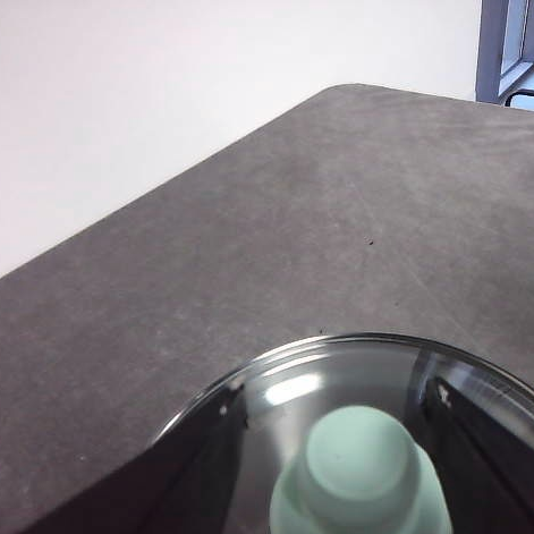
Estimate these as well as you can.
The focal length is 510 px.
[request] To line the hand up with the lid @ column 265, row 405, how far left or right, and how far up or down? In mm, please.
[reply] 30 millimeters left and 54 millimeters down
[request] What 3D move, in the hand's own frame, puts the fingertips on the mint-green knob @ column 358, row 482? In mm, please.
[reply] 4 millimeters right, 20 millimeters down and 6 millimeters back
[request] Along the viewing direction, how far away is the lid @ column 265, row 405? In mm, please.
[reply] 211 millimeters
